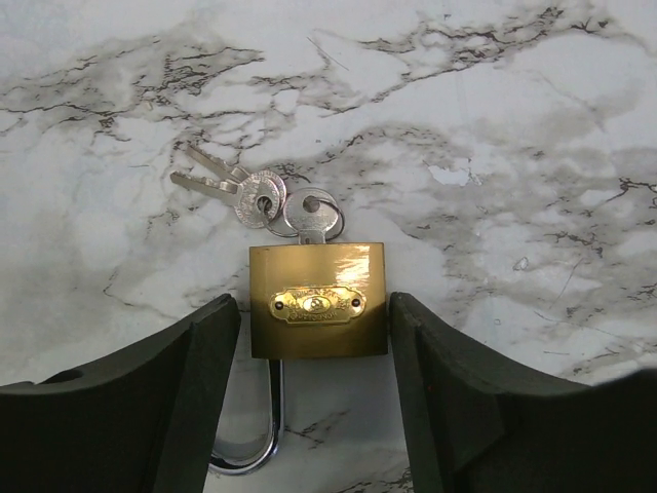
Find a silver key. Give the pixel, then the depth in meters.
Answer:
(311, 212), 0.153 meters

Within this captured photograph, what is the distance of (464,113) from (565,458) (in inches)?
5.48

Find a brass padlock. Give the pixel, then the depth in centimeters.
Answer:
(317, 300), 13.6 centimeters

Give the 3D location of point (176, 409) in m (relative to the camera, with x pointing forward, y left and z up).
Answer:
(0.090, 0.035, -0.036)

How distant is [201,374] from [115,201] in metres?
0.087

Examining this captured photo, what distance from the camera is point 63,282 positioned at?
15.4cm

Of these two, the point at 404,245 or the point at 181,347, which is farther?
the point at 404,245

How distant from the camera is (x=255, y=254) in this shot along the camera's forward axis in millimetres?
139

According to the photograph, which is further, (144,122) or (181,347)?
(144,122)

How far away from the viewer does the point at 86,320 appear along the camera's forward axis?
15.3cm

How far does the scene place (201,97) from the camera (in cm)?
16.0

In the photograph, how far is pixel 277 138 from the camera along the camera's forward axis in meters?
0.158

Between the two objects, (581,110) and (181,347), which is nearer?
(181,347)

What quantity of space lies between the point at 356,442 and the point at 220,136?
0.129 metres

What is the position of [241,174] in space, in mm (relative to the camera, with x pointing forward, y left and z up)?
(155, 35, 30)

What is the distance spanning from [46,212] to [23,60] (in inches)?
2.49

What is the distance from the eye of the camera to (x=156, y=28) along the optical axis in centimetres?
16.2

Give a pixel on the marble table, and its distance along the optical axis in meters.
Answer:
(534,154), 0.158 meters

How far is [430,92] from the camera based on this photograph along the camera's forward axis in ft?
0.523

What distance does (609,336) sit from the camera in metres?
0.152
